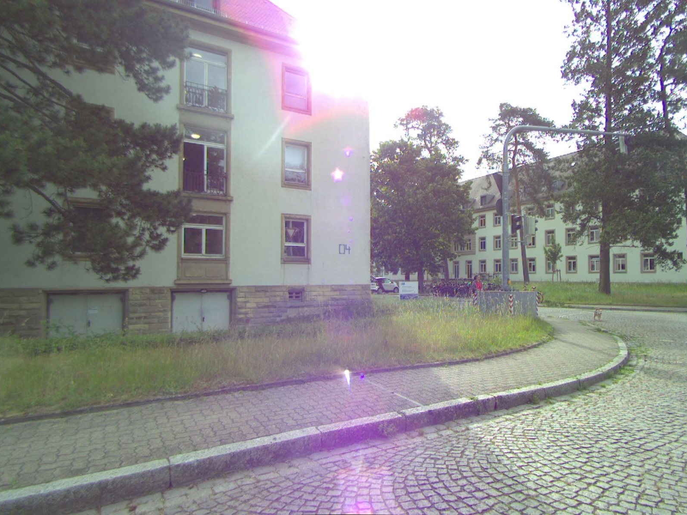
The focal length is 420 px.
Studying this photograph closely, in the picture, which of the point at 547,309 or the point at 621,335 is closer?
the point at 621,335

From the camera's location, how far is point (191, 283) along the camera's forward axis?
1777 centimetres

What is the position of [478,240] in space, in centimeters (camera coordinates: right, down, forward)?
(2232, -272, 6920)

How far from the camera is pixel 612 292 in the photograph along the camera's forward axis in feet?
83.1

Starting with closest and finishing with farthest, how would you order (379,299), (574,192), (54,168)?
(54,168), (379,299), (574,192)

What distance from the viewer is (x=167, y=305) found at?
17.3m

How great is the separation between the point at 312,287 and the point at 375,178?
16326 mm

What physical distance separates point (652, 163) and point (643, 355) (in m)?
24.2

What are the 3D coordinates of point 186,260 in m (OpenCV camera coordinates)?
(-6.52, 0.13, 17.67)

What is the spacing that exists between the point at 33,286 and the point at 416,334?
14.2 m

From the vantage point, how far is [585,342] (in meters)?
9.38

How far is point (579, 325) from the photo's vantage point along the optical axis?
41.1 ft

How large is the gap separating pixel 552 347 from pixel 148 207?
10.3 meters

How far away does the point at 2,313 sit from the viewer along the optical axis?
14706 mm

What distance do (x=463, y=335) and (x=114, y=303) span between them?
46.2 ft

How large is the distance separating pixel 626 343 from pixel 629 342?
1.83 feet

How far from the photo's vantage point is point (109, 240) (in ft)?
32.5

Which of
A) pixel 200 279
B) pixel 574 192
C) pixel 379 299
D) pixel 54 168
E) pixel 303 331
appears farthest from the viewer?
pixel 574 192

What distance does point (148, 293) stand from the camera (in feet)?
55.5

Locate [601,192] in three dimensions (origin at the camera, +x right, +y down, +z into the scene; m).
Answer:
(14.75, -3.55, 23.91)

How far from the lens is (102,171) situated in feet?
28.2

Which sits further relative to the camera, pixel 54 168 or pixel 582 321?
pixel 582 321
